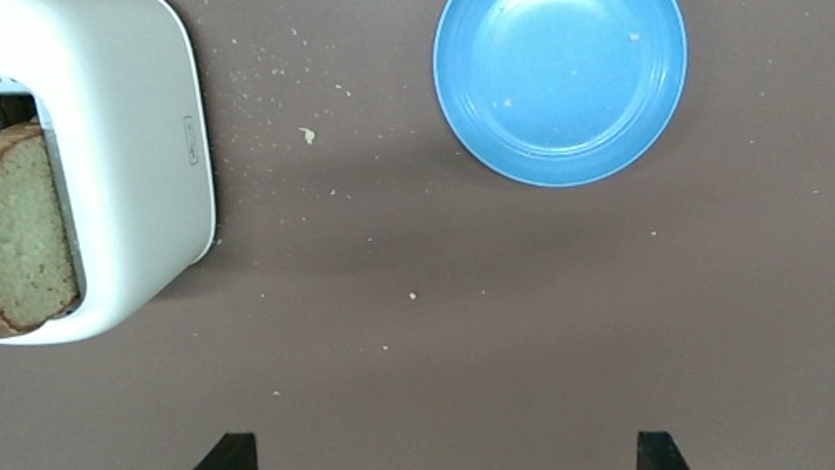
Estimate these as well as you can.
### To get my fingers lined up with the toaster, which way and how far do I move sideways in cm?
left: 21.5

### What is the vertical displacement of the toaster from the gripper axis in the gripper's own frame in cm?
up: 7.6

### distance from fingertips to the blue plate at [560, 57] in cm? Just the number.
40.4

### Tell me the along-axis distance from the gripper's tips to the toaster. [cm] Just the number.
24.9

